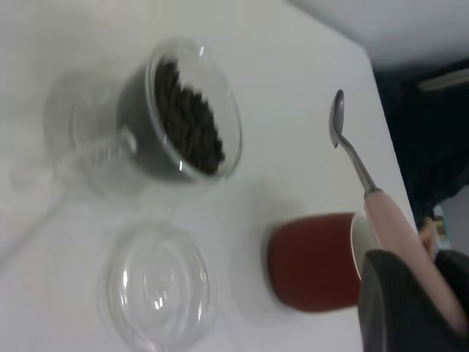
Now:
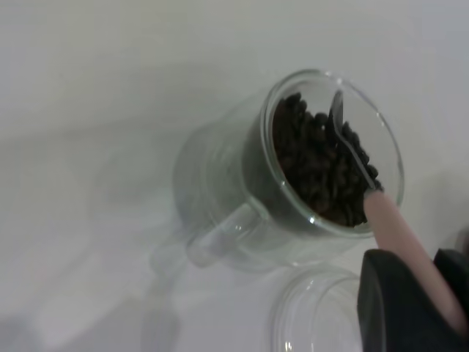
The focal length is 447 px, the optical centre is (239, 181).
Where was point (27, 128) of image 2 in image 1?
out of view
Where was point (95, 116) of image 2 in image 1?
out of view
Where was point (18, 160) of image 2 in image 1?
out of view
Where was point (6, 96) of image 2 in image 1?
out of view
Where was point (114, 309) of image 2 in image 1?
out of view
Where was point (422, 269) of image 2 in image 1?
on the gripper
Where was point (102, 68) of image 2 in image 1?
out of view
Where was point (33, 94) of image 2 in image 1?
out of view
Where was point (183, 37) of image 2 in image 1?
out of view
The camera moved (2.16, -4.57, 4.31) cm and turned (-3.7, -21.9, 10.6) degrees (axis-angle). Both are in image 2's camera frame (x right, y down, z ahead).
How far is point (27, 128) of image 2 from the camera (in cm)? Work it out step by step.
Match in image 1: out of view, so can't triangulate
Estimated depth ~ 23.1 cm
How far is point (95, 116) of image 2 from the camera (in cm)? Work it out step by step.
Match in image 1: out of view, so can't triangulate
Estimated depth ~ 25.1 cm
